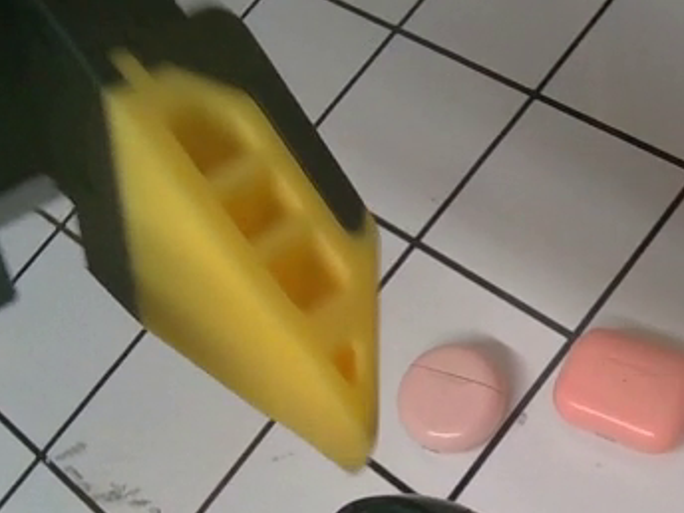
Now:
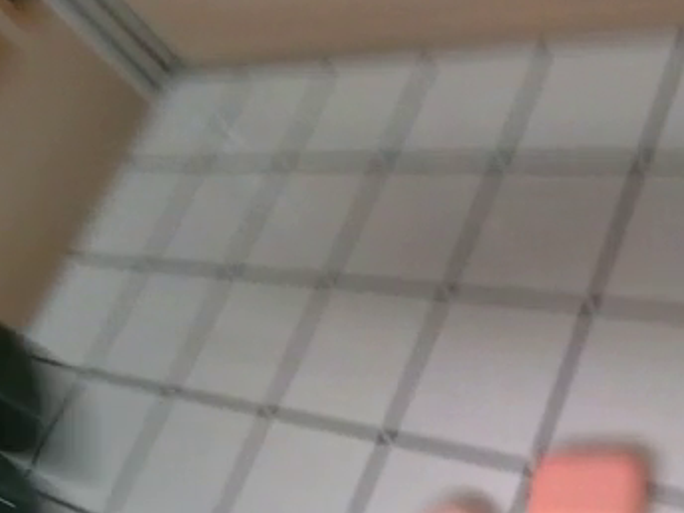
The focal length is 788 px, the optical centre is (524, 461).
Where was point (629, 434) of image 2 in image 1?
out of view
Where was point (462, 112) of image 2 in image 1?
out of view
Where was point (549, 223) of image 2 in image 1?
[681, 57]
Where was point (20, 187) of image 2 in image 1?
out of view
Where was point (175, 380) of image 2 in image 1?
hidden
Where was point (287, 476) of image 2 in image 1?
hidden
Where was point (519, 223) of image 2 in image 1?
[645, 45]
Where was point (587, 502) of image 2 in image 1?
[630, 402]
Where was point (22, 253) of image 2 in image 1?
out of view
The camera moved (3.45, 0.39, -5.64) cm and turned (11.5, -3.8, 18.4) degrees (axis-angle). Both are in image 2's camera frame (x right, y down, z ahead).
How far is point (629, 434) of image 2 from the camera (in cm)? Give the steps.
Same point in image 1: out of view, so can't triangulate
Estimated depth ≈ 40.2 cm
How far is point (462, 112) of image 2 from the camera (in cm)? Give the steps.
Same point in image 1: out of view, so can't triangulate
Estimated depth ≈ 54.9 cm
